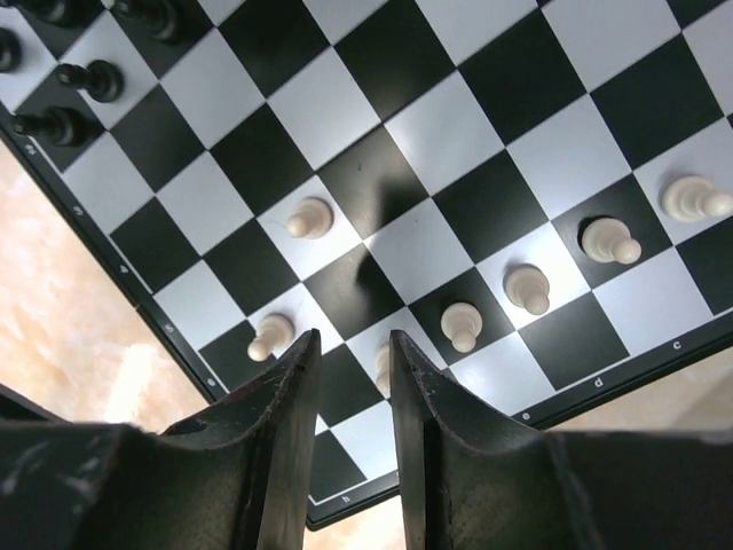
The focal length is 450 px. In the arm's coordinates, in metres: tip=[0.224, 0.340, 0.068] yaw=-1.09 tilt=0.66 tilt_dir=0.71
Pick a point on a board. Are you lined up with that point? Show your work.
Board: at (464, 131)
Spot straight below the gripper: (372, 307)
Gap right in the image ≈ 0.032 m
Gap up in the image ≈ 0.069 m
Image right, in the arm's axes = (cos(yaw), sin(yaw)) = (cos(-1.09), sin(-1.09)) = (0.462, -0.887)
Image up, in the arm's axes = (-sin(yaw), cos(yaw)) = (0.887, 0.462)
Move = gap right · image right + gap up · image up = 0.032 · (0.462, -0.887) + 0.069 · (0.887, 0.462) = (0.076, 0.003) m
Goal = tip + move = (0.224, 0.340) + (0.076, 0.003) = (0.300, 0.343) m
Distance to move = √(0.076² + 0.003²) = 0.076 m
Lined up (within 0.02 m)? 0.076 ≥ 0.02, so no
